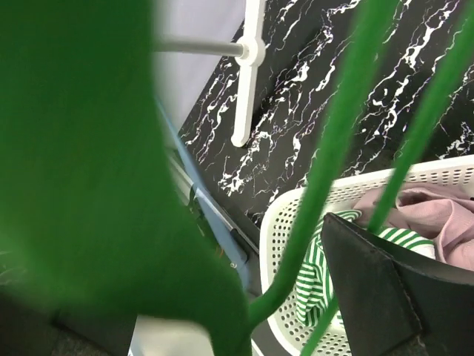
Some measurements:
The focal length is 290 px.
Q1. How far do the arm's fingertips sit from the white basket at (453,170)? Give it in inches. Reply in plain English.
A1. 12.5 in from the fingertips.

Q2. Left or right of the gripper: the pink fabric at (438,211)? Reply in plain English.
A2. Pretty sure it's right.

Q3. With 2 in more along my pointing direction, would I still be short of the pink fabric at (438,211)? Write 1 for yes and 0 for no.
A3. 1

